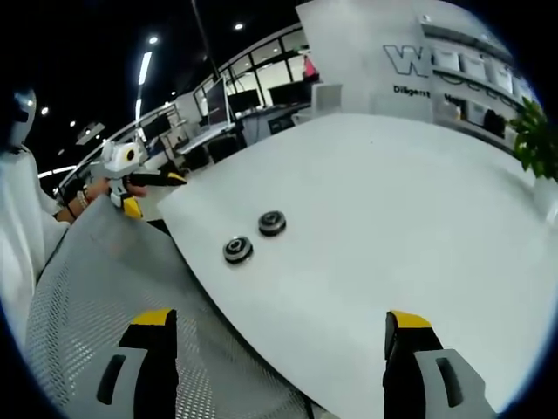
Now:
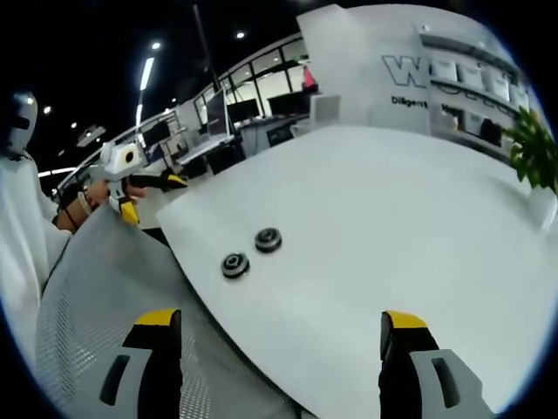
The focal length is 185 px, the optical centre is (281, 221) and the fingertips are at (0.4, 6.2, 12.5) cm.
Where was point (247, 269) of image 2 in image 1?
[250, 253]
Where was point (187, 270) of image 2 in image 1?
[189, 258]
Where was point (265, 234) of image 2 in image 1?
[268, 217]
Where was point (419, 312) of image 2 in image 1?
[423, 311]
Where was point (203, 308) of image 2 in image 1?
[206, 298]
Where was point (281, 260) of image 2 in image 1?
[285, 244]
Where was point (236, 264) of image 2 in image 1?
[239, 249]
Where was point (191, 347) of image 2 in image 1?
[192, 337]
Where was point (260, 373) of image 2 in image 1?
[266, 364]
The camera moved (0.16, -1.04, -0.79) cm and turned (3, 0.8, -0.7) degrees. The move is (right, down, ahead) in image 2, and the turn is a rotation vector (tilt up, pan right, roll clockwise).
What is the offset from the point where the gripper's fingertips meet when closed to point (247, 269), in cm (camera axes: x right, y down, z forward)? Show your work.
Same point in image 1: (250, 253)
Lens distortion: small
Corrected for the turn = (250, 253) rotated by (-3, -0.8, 0.7) degrees = (247, 263)
Disparity in y = 263 - 269 = -6 px, too small to triangulate
Depth by eye ≈ 25.8 cm
Right of the camera ≈ -5.0 cm
Down from the camera ≈ 6.9 cm
Offset = (right, down, depth) - fingertips = (-5.0, 6.9, 25.8) - (0.4, 6.2, 12.5) = (-5.4, 0.7, 13.3) cm
Would the fingertips close on that exact spot? no
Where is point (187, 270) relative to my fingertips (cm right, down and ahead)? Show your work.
Same point in image 1: (189, 258)
Lens distortion: too large to triangulate
Depth by eye ≈ 29.0 cm
Right of the camera ≈ -16.7 cm
Down from the camera ≈ 8.6 cm
Offset = (right, down, depth) - fingertips = (-16.7, 8.6, 29.0) - (0.4, 6.2, 12.5) = (-17.1, 2.4, 16.5) cm
Would the fingertips close on that exact spot? no
